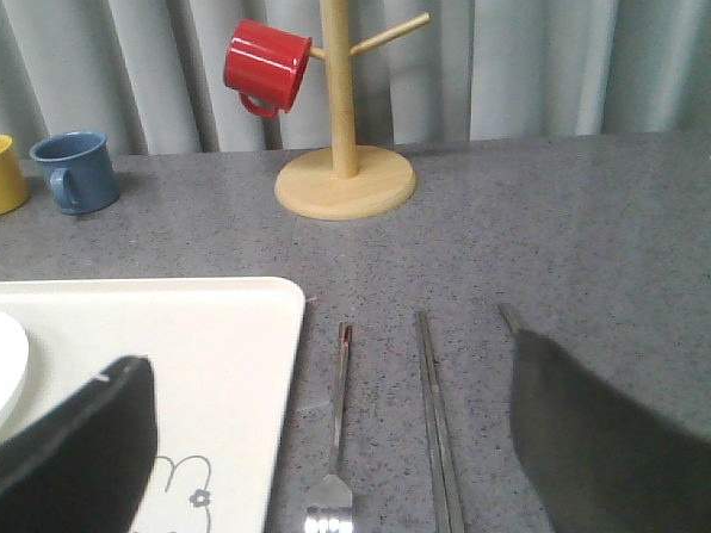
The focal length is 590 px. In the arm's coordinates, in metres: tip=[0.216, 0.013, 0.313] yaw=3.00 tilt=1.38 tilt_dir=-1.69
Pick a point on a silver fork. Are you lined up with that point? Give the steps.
Silver fork: pixel (339, 426)
Going straight down, the gripper lands: below the image
Gap right in the image ≈ -0.021 m
Gap up in the image ≈ 0.164 m
Image right, in the arm's axes = (cos(yaw), sin(yaw)) = (cos(3.00), sin(3.00)) = (-0.990, 0.141)
Image up, in the arm's axes = (-sin(yaw), cos(yaw)) = (-0.141, -0.990)
Move = gap right · image right + gap up · image up = -0.021 · (-0.990, 0.141) + 0.164 · (-0.141, -0.990) = (-0.002, -0.165) m
Goal = tip + move = (0.216, 0.013) + (-0.002, -0.165) = (0.214, -0.152) m
Length of the move = √((-0.002)² + (-0.165)²) = 0.165 m
Lined up (within 0.02 m)? 0.165 ≥ 0.02, so no
